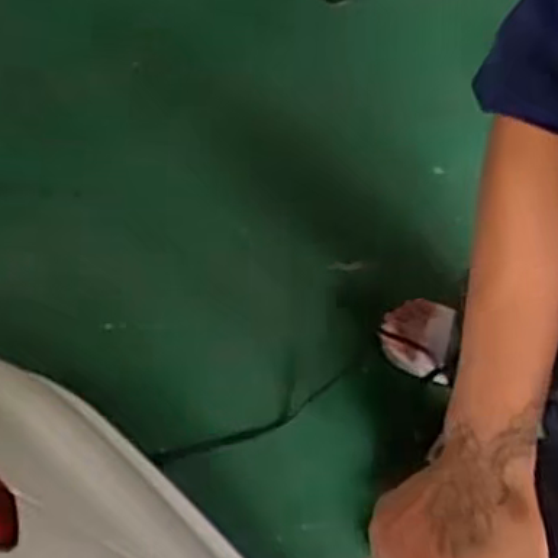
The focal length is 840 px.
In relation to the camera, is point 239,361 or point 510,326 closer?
point 510,326

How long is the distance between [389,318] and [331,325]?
9.7cm

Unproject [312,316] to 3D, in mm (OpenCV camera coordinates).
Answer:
(55, 62, 1437)

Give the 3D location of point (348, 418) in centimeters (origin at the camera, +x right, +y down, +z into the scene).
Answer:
(11.3, 22.5, 142.1)

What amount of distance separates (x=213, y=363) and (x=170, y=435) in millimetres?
135

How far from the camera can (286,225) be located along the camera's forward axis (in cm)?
146.0

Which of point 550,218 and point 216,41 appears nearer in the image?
point 550,218

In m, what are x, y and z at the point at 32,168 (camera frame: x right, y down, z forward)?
(-0.446, -0.198, 1.490)

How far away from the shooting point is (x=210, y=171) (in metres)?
1.467

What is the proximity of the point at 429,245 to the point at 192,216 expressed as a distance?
1.349 feet

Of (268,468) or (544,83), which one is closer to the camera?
(544,83)

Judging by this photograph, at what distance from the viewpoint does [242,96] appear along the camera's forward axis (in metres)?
1.494

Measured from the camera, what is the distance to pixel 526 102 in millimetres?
441

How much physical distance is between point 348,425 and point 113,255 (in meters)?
0.482

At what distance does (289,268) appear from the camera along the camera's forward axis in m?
1.450

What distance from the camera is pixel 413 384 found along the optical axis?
1414 mm

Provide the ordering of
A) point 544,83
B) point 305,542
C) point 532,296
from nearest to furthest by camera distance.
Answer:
point 544,83 → point 532,296 → point 305,542

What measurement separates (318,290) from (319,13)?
51.2cm

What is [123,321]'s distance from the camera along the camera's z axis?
4.678 ft

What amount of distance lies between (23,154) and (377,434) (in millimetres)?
790

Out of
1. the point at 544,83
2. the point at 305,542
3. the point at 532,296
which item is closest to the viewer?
the point at 544,83

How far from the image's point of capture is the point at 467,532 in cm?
47.0

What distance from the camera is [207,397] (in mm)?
1418
